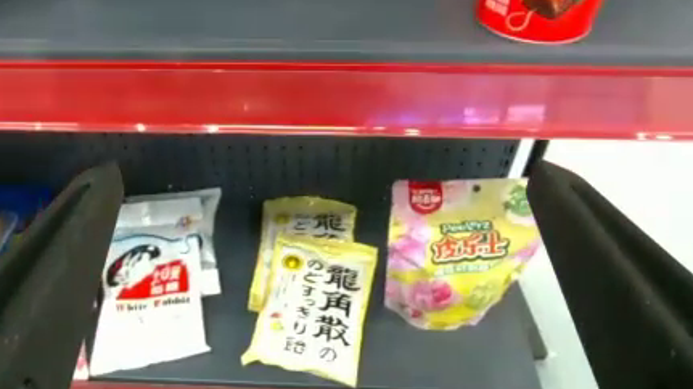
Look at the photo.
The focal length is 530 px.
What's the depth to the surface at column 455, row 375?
Measured from the camera, the surface at column 455, row 375 is 25.2 in away.
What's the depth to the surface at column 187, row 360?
Measured from the camera, the surface at column 187, row 360 is 23.8 in away.
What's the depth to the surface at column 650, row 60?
Measured from the camera, the surface at column 650, row 60 is 12.3 in away.
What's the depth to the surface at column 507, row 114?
Measured from the camera, the surface at column 507, row 114 is 12.4 in away.
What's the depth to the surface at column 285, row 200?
Measured from the camera, the surface at column 285, row 200 is 31.4 in away.
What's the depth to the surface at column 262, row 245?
Measured from the camera, the surface at column 262, row 245 is 28.6 in away.
